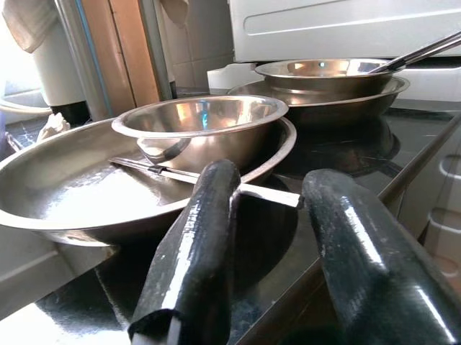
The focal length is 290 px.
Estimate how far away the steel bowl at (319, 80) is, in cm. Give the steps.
True size ≈ 12.1 cm
Endpoints: (265, 80), (389, 80)
Size in the image = 389 - 265 = 124 px
Distance from the camera = focal length · true size / size in the image = 290 · 12.1 / 124 = 28.3 cm
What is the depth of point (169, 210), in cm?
12.6
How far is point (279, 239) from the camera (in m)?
0.148
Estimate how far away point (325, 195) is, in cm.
7.7
